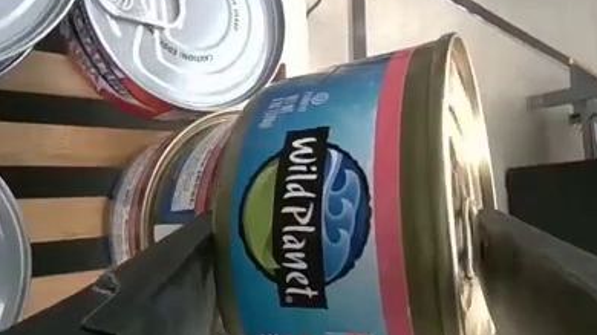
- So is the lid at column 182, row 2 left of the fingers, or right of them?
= left
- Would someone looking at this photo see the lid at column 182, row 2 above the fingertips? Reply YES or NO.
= YES
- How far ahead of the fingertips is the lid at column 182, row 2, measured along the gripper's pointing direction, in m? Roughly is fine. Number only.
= 0.10
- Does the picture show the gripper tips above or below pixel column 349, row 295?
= above
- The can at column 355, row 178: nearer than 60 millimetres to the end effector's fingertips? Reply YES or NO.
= YES
